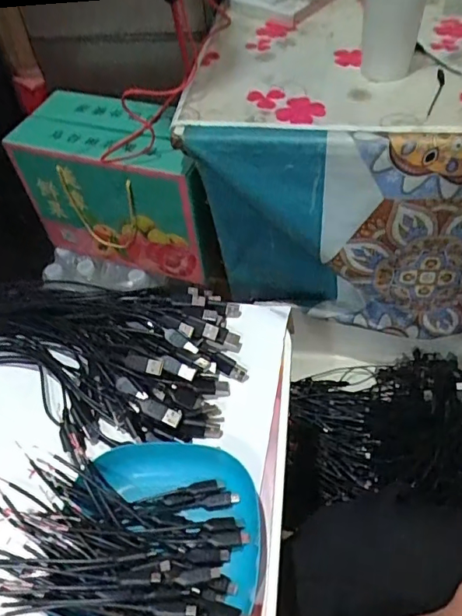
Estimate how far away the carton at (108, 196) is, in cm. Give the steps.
Opposite edges: (4, 139), (217, 269)
Physical size ≈ 43.7 cm
Apparent size = √((217 - 4)² + (269 - 139)²) = 250 px
Focal length ≈ 520 px
Depth = focal length · physical size / apparent size = 520 · 43.7 / 250 = 90.9 cm
